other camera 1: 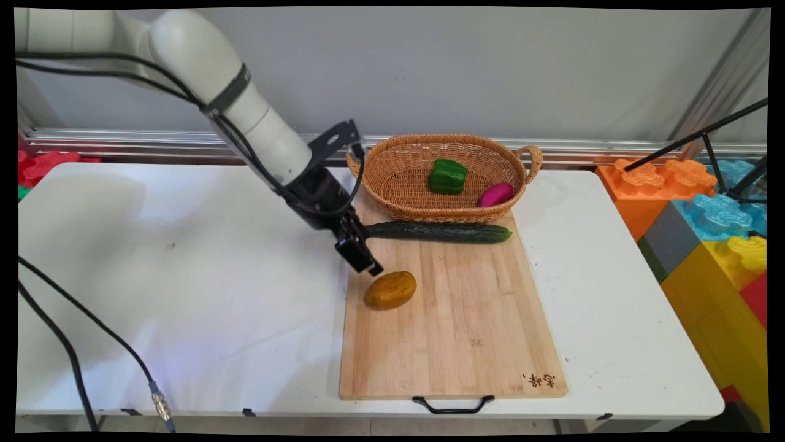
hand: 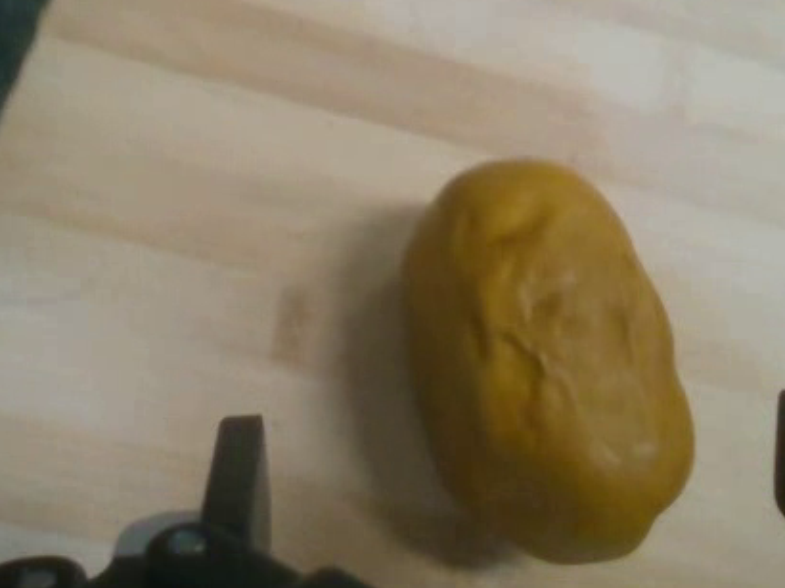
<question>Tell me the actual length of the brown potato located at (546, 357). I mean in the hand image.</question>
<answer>9.0 cm</answer>
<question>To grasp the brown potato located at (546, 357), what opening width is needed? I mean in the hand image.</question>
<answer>5.8 cm</answer>
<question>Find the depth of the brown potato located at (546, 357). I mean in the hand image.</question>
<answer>24.4 cm</answer>
